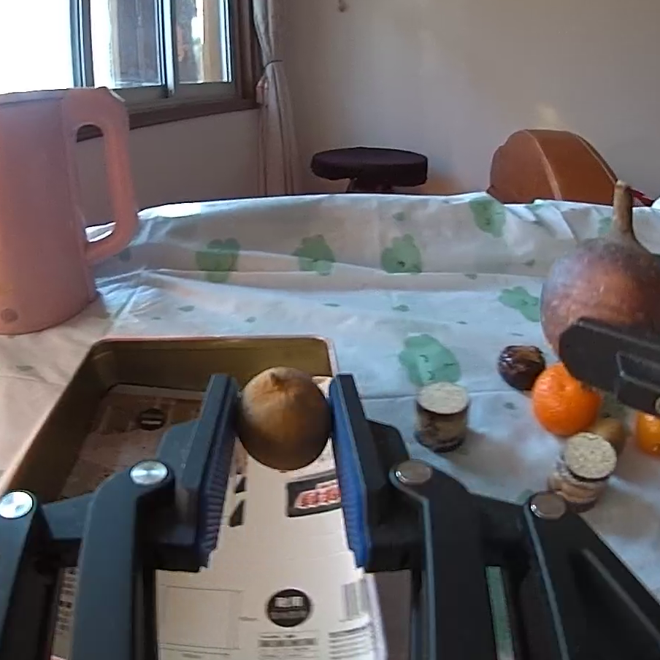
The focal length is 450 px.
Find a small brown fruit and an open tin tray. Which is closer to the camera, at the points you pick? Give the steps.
Small brown fruit: at (283, 427), depth ≈ 10.1 cm
Open tin tray: at (215, 350), depth ≈ 26.6 cm
Depths: 10.1 < 26.6
Closer: small brown fruit
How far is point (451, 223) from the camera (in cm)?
46.7
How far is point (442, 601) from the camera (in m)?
0.05
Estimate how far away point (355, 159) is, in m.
2.13
